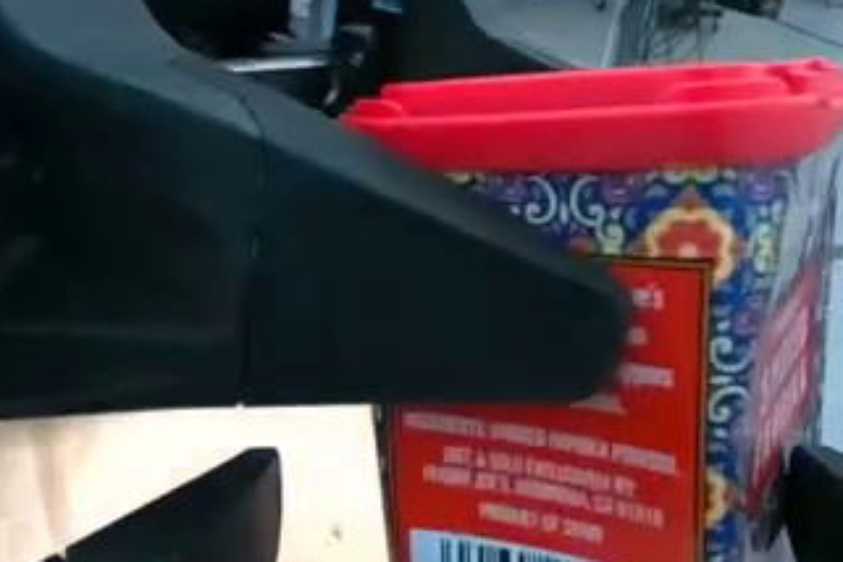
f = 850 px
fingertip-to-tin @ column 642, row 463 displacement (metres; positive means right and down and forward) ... (+0.009, -0.013, -0.020)
